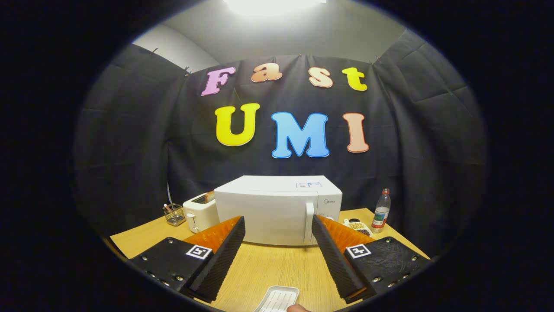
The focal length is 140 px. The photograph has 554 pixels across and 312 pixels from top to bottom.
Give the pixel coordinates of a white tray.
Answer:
(278,298)

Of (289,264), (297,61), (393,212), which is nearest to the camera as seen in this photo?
(289,264)

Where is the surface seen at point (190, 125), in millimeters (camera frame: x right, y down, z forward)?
(-650, -302, 833)

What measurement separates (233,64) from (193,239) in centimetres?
132.5

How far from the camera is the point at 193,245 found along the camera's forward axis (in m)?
0.065

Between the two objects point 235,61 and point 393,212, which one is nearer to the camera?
point 393,212

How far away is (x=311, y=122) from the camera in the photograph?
0.781 m

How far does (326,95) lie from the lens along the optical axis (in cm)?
78.7

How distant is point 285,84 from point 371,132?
66.1 centimetres

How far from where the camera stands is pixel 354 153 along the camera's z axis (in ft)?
2.475

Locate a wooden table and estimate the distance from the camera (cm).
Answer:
(268, 264), 30.8 cm

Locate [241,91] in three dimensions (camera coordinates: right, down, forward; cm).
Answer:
(-27.7, -55.6, 83.5)

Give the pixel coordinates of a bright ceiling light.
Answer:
(272, 5)

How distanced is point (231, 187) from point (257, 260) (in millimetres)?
280

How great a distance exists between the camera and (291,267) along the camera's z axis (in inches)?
11.58

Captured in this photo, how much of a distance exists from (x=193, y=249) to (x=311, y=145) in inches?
30.33

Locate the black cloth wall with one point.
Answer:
(129, 142)

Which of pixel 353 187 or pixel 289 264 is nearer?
pixel 289 264

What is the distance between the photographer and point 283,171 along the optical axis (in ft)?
2.599

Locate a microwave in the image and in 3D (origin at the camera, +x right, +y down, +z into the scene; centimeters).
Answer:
[277,210], at (-1.2, 15.4, 37.2)

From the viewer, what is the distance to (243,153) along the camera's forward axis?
815 millimetres

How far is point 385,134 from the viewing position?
70.4cm
